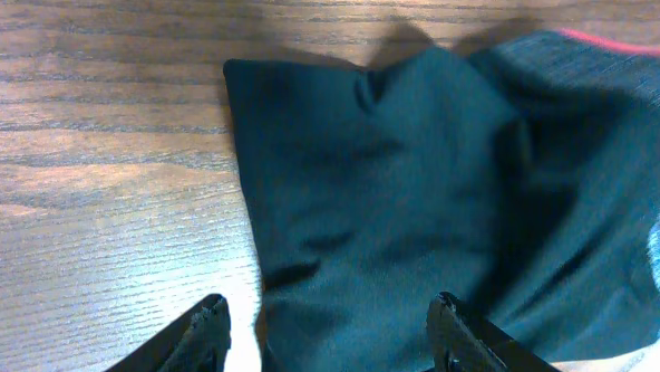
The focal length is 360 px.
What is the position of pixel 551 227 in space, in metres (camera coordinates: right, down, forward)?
(0.133, 0.025, 0.216)

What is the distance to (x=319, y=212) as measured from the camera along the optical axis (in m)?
0.196

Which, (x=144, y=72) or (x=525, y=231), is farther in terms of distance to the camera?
(x=525, y=231)

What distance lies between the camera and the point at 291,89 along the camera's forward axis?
19.0 cm

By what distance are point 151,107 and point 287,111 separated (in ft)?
0.217

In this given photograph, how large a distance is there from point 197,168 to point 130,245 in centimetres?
4.9

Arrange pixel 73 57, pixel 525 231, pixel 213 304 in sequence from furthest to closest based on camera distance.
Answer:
pixel 525 231, pixel 73 57, pixel 213 304

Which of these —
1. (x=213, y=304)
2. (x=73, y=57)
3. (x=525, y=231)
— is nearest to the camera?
(x=213, y=304)

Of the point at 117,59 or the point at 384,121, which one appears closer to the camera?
the point at 117,59

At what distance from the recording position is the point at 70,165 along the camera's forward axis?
167 mm

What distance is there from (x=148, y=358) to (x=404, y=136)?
0.172 metres

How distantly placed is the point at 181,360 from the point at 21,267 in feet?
0.492

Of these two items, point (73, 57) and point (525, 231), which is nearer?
point (73, 57)

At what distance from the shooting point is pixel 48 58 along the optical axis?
162 mm

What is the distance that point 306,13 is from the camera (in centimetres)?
19.3

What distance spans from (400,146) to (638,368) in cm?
27.6

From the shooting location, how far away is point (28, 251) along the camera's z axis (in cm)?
16.4

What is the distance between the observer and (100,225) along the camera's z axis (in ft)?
0.564

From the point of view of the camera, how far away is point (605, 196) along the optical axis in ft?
0.694

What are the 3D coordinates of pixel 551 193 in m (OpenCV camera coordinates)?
(0.134, 0.005, 0.218)

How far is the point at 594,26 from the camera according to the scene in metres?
0.251

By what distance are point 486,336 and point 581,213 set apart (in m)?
0.188

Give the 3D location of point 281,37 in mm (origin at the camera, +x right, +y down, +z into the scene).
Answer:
(-26, -78, 190)
